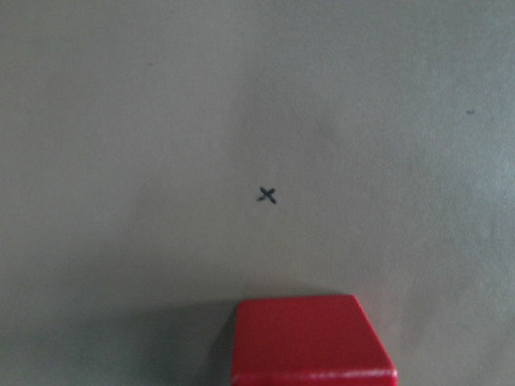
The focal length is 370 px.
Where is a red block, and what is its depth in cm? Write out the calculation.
Position in the image: (310, 341)
Opposite edges: (235, 340), (379, 340)
Apparent span = 379 - 235 = 144 px
Actual span ≈ 4.8 cm
Depth = focal length * actual span / apparent span = 370 * 4.8 / 144 = 12.3 cm
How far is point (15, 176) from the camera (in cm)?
15.0
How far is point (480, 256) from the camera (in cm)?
15.8
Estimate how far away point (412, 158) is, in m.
0.149
